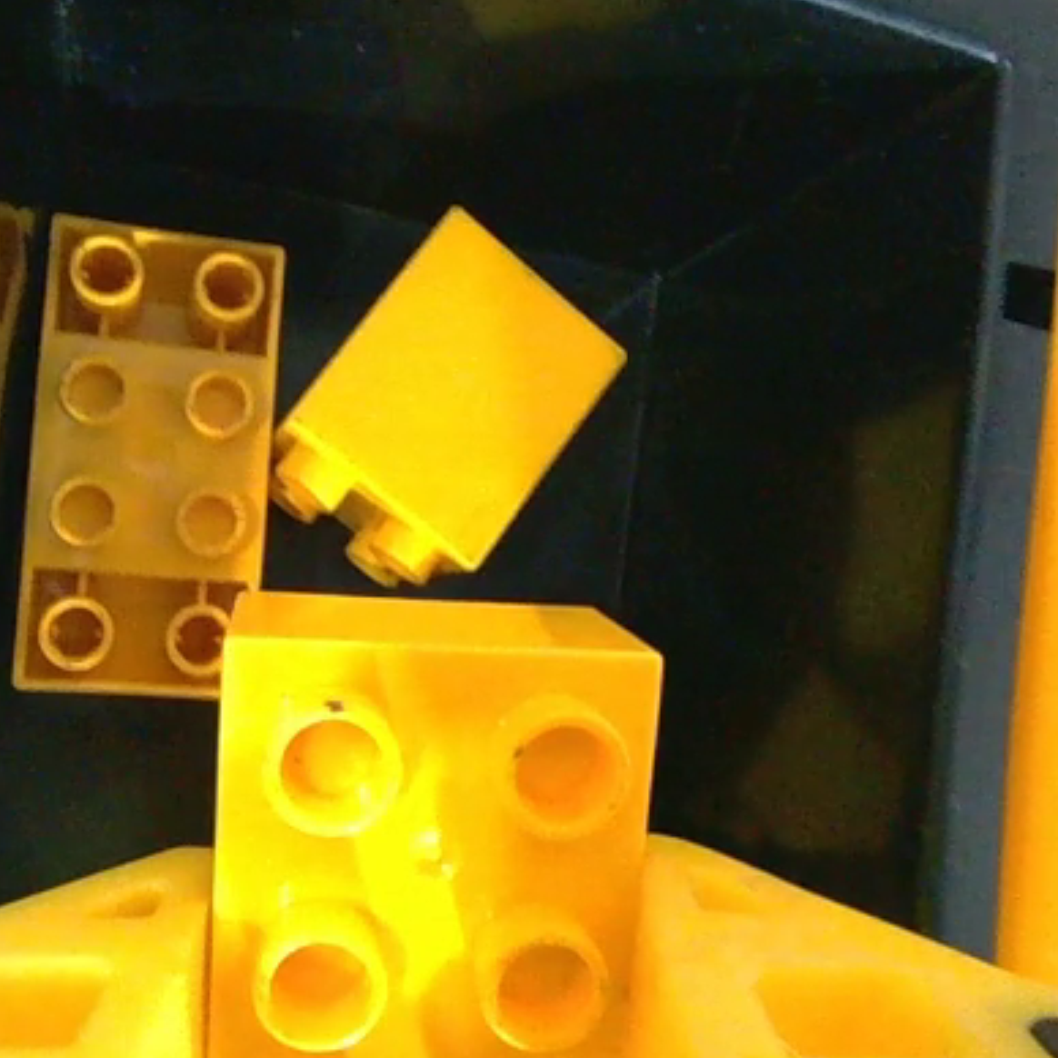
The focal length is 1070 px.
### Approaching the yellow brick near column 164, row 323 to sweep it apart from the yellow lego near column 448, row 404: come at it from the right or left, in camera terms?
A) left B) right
B

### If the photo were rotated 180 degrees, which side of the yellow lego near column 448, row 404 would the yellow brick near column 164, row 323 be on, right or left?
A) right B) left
A

